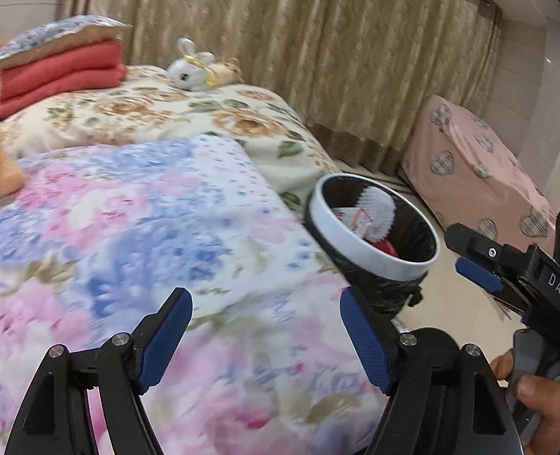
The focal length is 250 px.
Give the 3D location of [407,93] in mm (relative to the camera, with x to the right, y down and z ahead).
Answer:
(976, -997, 1476)

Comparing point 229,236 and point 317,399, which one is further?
point 229,236

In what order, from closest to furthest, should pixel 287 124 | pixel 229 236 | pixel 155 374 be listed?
pixel 155 374
pixel 229 236
pixel 287 124

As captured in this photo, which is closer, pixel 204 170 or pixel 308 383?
pixel 308 383

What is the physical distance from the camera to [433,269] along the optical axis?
1141 millimetres

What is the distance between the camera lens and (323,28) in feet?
3.922

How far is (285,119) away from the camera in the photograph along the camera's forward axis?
2.117ft

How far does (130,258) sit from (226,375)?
0.143 m

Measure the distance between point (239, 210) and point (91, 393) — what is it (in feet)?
0.811

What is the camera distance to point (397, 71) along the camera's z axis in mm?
1388

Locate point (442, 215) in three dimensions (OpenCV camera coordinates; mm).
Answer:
(1132, -81, 1442)

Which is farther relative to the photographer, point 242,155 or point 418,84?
point 418,84

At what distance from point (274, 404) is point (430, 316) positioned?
40.03 inches

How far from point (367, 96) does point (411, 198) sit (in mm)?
834

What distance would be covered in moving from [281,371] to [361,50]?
182.7 centimetres

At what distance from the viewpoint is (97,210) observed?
24.3 centimetres

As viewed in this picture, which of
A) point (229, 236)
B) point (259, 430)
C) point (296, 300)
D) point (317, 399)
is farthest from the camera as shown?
point (229, 236)

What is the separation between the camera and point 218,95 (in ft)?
2.164

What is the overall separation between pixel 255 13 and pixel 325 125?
945mm

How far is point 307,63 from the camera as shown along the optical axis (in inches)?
51.97

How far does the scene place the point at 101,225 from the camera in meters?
0.229

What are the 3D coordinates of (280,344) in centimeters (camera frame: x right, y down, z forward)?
(0.1, 9.4, 18.4)

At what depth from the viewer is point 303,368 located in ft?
0.560
